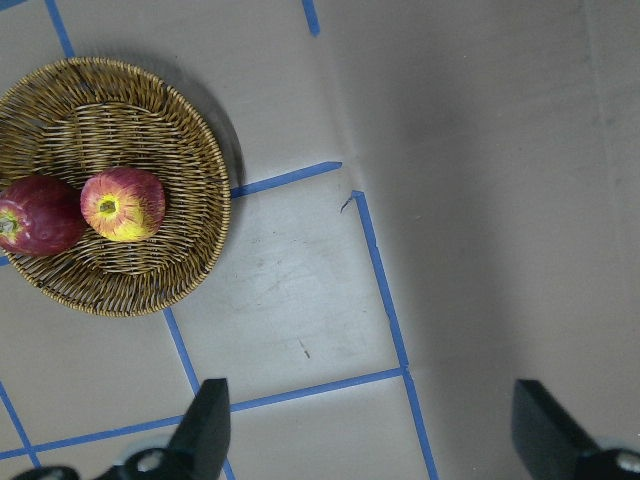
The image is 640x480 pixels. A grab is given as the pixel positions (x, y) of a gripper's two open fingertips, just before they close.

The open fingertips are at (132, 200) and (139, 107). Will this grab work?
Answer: No

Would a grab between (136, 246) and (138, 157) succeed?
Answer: Yes

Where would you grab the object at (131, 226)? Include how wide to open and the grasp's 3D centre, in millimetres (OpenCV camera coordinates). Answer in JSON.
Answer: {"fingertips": [[104, 160], [149, 246]], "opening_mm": 90, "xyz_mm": [-193, -34, 447]}

